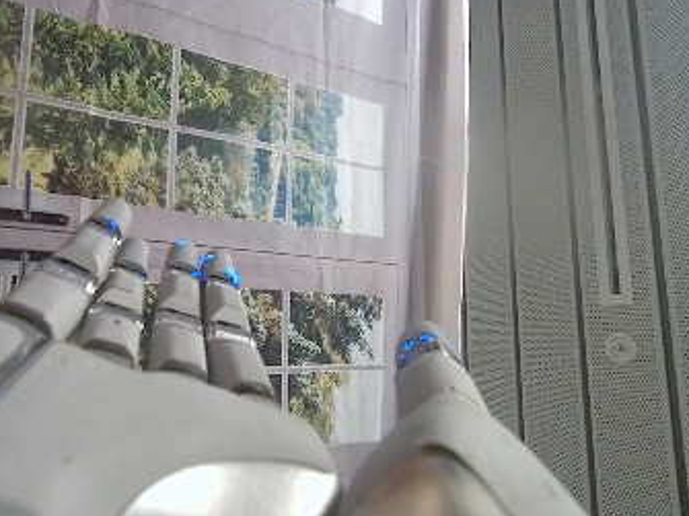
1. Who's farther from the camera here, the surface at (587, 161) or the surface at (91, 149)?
the surface at (587, 161)
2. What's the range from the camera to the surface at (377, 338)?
83.7 cm
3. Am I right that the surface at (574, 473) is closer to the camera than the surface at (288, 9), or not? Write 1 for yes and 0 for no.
0
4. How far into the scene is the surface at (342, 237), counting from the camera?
81.0 cm
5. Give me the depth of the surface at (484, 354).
166.3 cm
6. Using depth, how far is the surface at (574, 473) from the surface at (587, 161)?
82.4 cm
